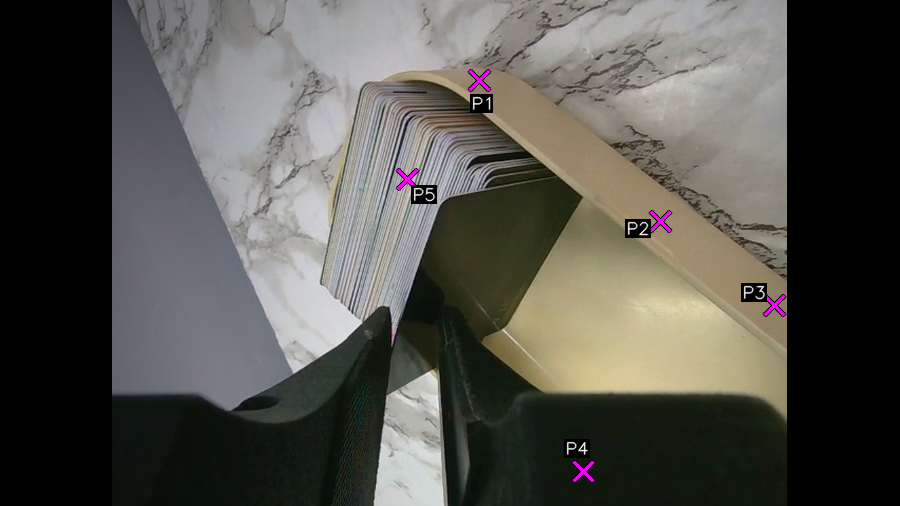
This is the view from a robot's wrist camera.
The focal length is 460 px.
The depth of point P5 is 5.1 inches.
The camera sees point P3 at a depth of 4.4 inches.
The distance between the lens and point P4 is 1.2 inches.
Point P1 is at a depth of 5.4 inches.
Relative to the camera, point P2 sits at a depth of 4.7 inches.
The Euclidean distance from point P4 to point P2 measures 4.0 inches.
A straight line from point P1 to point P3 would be 3.9 inches long.
